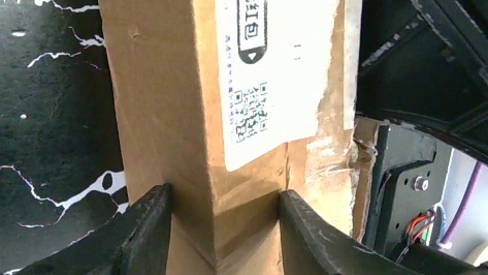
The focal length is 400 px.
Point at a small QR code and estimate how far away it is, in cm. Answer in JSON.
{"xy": [250, 111], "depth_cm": 12.0}
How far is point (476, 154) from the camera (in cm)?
14.0
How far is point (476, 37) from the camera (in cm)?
12.3
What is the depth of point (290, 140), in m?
0.137
